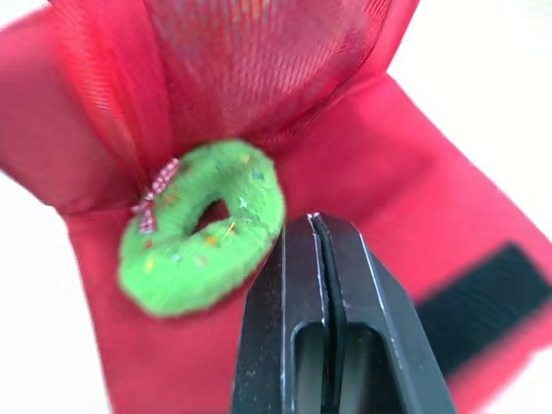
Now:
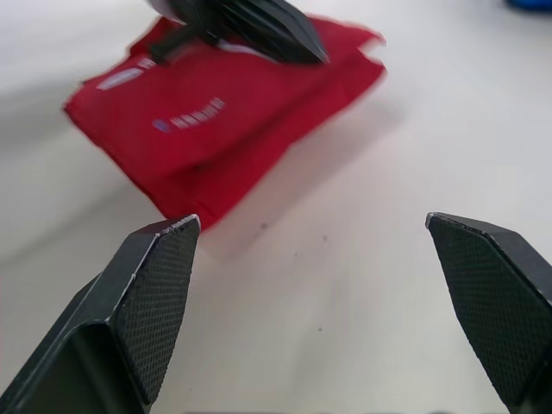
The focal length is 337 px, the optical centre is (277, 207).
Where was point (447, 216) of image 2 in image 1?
on the gripper
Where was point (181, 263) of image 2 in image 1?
on the gripper
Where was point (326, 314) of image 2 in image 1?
out of view
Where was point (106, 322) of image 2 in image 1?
on the gripper
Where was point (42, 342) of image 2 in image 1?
on the gripper
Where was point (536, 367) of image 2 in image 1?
on the gripper
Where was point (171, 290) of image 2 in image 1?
on the gripper
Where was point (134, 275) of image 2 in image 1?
on the gripper
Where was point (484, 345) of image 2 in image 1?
on the gripper
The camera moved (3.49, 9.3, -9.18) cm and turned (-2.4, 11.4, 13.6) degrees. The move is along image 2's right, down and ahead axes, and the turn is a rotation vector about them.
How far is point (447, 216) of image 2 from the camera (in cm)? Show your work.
Same point in image 1: it moves with the camera, so can't triangulate
Estimated depth ≈ 9.4 cm
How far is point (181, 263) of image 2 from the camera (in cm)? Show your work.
Same point in image 1: it moves with the camera, so can't triangulate
Estimated depth ≈ 8.6 cm
